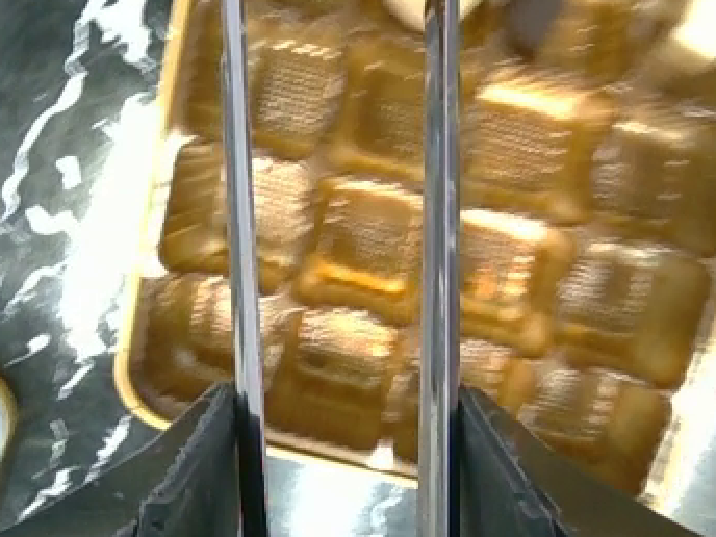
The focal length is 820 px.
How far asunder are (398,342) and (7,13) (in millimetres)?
183

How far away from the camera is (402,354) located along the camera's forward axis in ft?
0.95

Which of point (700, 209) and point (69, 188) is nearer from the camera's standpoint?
point (700, 209)

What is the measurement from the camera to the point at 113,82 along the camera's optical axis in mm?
297

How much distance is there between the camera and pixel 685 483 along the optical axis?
1.031 ft

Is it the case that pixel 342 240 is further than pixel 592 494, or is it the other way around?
pixel 342 240

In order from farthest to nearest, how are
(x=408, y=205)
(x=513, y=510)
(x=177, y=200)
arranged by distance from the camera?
1. (x=408, y=205)
2. (x=177, y=200)
3. (x=513, y=510)

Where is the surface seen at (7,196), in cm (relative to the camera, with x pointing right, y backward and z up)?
(-13.2, -30.6, 2.7)

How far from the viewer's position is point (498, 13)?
0.26 metres

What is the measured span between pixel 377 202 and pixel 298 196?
27 mm

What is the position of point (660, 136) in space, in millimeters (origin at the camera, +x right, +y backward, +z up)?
(99, -267, 43)

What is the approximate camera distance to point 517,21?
26.1 cm

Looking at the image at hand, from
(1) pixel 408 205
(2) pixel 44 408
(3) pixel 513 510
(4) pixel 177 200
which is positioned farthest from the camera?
(2) pixel 44 408

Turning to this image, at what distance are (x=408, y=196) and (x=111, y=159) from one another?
0.364ft

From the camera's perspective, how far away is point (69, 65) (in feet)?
0.97

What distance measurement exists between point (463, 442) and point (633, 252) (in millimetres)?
169

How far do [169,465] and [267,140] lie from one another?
19.1cm

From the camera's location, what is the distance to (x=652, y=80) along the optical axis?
0.26 m

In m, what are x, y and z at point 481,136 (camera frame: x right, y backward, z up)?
(0.042, -0.282, 0.045)

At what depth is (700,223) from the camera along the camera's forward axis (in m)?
0.26

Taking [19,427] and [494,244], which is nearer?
[494,244]

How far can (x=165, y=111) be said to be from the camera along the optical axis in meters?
0.24

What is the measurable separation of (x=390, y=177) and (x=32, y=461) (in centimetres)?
18.3
